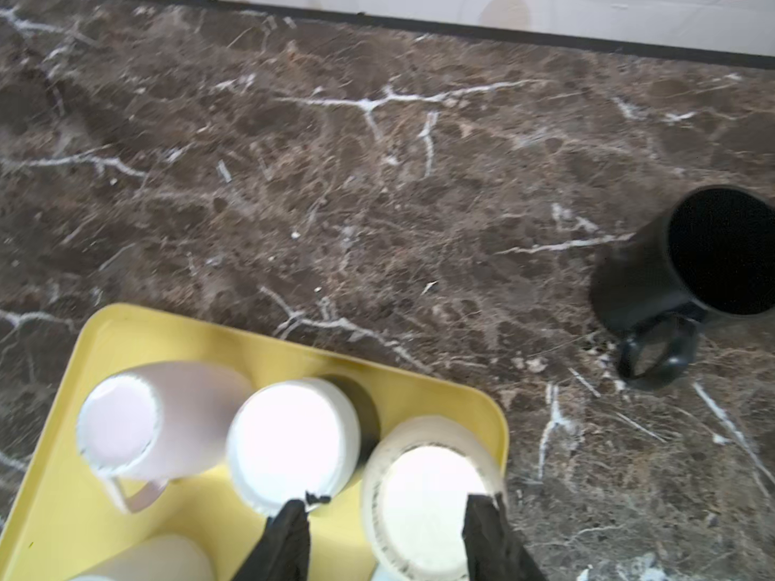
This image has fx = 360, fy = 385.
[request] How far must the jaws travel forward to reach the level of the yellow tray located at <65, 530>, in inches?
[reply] 5.1 in
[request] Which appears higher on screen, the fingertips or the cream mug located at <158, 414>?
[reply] the cream mug located at <158, 414>
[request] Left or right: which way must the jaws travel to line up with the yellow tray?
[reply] left
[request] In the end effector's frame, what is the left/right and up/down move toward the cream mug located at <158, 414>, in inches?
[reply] 5.2 in left and 2.2 in down
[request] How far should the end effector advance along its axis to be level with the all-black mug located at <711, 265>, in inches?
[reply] 7.5 in
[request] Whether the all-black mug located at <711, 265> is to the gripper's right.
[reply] yes
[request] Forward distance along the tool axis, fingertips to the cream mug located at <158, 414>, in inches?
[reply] 4.0 in
